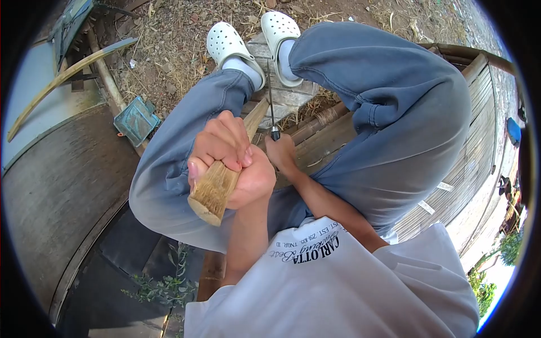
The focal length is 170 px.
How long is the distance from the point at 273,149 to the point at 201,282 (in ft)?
1.45

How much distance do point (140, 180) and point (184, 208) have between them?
97 millimetres

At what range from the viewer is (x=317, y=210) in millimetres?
323

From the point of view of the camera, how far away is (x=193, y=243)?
30.6 centimetres

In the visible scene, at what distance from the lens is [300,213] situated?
374 millimetres

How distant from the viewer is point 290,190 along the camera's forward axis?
1.283ft

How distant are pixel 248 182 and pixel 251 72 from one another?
0.43m

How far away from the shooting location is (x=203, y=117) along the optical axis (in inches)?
13.65

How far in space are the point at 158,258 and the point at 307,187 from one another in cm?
100.4

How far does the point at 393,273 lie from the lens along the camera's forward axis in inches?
5.01

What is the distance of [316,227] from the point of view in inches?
11.39

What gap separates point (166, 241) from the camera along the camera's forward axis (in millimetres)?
892

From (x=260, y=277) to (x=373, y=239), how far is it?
0.19m

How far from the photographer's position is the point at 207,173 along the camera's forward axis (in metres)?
0.11

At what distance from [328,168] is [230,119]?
0.24 m

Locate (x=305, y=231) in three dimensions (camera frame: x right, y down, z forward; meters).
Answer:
(0.069, 0.121, 0.302)

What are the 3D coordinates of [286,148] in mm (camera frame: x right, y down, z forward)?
(44, -43, 407)

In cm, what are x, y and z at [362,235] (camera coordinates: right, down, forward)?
(15.7, 11.6, 24.2)
